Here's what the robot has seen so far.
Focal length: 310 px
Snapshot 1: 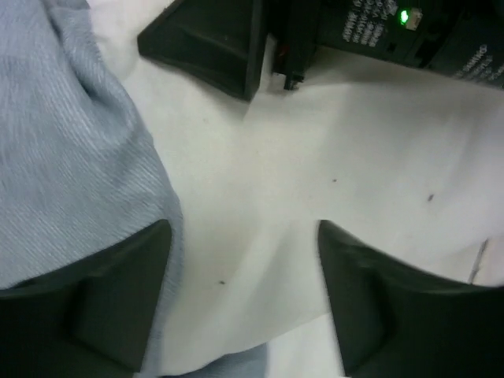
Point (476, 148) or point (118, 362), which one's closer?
Point (118, 362).

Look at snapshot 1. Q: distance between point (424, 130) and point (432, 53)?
2.7 inches.

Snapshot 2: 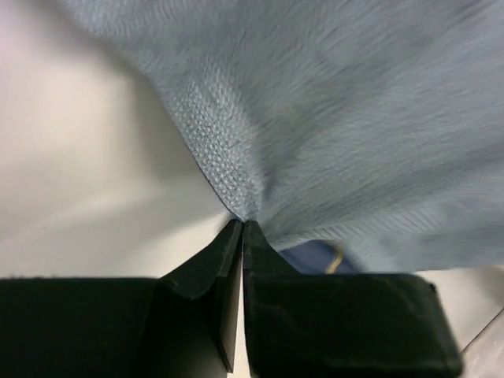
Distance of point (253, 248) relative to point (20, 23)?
5.7 inches.

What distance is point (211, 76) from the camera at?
5.9 inches.

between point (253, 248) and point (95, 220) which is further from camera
Point (95, 220).

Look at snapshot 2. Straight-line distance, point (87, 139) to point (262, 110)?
3.6 inches.

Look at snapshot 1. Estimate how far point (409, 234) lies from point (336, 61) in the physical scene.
5.6 inches.

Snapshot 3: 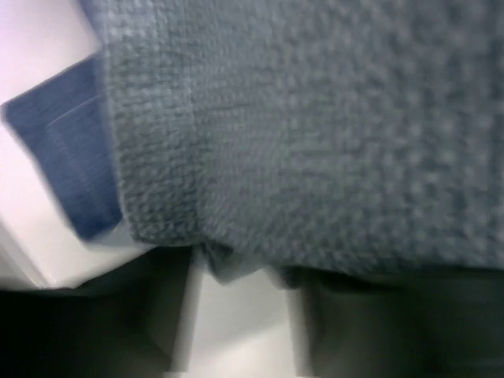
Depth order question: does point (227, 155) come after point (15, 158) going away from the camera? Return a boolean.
False

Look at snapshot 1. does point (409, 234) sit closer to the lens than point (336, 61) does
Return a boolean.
False

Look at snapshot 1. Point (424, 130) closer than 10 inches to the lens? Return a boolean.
True

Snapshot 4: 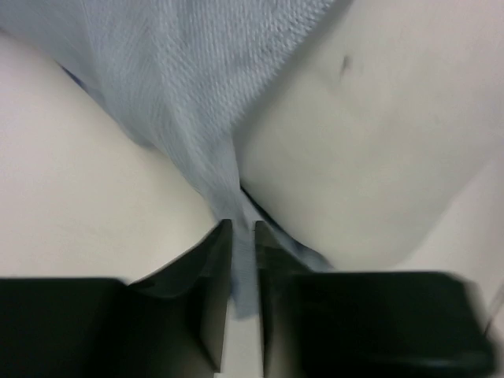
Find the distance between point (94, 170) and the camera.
9.7 inches.

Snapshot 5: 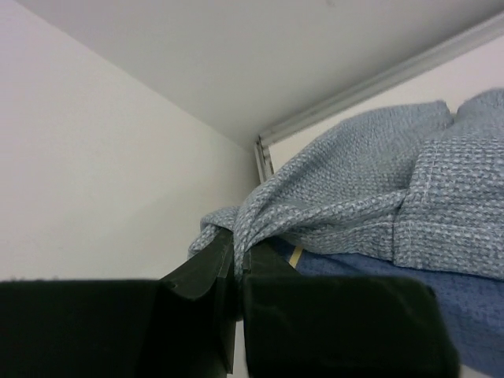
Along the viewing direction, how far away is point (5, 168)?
14.4 inches.

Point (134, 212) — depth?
19.7 inches.

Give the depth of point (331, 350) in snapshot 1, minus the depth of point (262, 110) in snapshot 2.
8.8 inches.

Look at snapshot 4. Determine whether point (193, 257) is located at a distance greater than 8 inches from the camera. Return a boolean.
False

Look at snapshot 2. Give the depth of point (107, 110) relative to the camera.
6.3 inches.

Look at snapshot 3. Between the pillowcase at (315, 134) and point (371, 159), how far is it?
0.6 inches.

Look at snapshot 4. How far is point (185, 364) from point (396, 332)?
2.1 inches.

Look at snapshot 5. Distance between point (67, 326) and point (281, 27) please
23.9 inches.

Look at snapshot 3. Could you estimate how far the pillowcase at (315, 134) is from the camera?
3.1 inches.

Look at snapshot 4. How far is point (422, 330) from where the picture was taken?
1.2 inches.

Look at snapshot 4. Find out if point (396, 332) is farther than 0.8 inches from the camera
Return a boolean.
True

